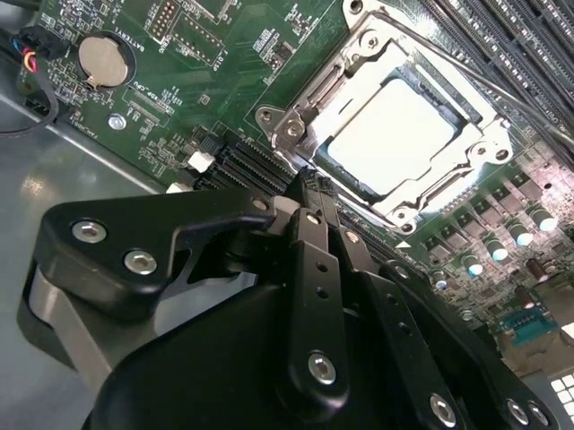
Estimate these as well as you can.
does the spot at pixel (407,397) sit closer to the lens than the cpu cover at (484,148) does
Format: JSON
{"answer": true}
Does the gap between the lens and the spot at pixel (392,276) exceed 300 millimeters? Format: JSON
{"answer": false}
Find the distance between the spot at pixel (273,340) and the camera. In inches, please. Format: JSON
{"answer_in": 2.8}
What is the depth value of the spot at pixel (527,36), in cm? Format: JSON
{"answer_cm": 13.2}
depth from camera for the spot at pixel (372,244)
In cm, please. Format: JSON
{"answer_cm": 19.3}
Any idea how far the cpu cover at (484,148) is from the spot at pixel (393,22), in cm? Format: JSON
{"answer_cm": 6.9}
